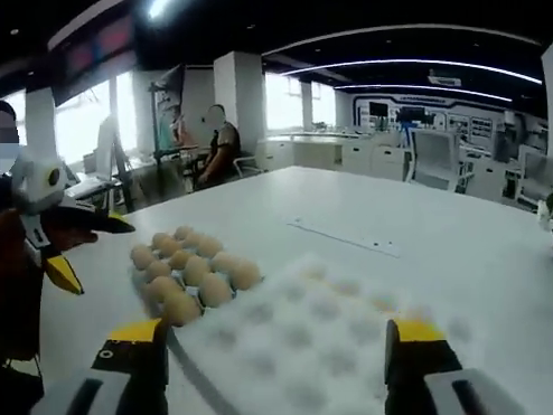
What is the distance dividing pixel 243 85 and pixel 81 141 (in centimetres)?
317.4

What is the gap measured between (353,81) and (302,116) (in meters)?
1.881

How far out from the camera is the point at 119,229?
0.951 feet

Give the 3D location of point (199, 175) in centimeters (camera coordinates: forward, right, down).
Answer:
(239.6, -81.1, -34.7)

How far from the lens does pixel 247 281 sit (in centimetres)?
29.4

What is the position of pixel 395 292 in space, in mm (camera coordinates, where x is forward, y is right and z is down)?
(260, 152, 108)

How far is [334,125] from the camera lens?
6.044 metres

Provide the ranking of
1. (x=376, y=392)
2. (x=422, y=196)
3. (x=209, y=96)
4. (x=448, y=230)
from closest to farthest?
(x=376, y=392) < (x=448, y=230) < (x=422, y=196) < (x=209, y=96)

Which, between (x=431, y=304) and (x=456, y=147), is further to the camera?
(x=456, y=147)

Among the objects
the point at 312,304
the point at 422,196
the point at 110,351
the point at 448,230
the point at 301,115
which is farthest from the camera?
the point at 301,115

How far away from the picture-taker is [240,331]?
221 millimetres

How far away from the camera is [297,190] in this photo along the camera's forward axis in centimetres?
82.3

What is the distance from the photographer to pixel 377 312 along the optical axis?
0.232 metres

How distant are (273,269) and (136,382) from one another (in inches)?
13.15

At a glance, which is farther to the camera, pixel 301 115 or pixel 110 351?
pixel 301 115

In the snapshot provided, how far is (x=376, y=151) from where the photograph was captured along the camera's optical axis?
2469mm

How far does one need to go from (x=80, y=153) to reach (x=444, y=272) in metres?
4.602

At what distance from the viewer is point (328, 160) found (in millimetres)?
3715

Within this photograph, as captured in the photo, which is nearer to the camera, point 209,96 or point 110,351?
point 110,351

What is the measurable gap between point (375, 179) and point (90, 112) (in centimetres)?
444.7

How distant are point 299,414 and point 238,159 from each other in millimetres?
2315

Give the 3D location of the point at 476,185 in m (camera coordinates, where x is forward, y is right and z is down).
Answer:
(1.532, 1.771, -0.215)

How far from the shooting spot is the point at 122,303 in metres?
0.287
